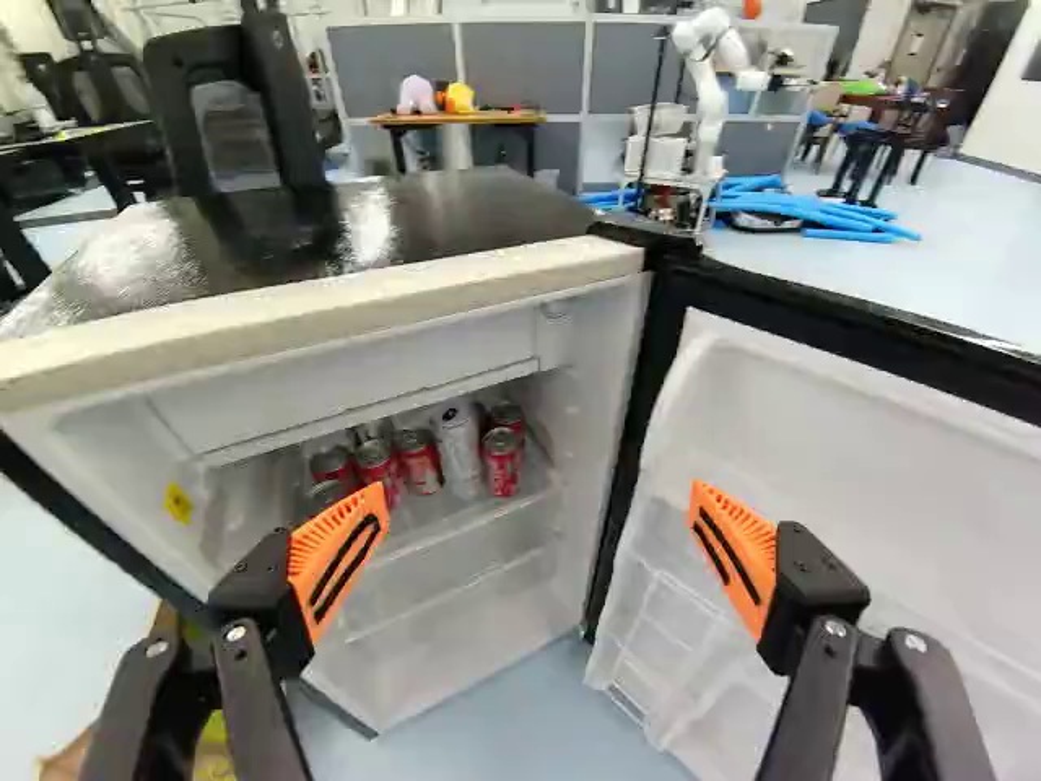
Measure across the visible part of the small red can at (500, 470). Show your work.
Actual size ≈ 10.6 cm
Edge pixels: (500, 427), (500, 495)
Apparent size = 495 - 427 = 68 px
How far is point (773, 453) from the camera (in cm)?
30.4
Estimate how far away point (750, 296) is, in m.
0.27
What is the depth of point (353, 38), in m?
2.12
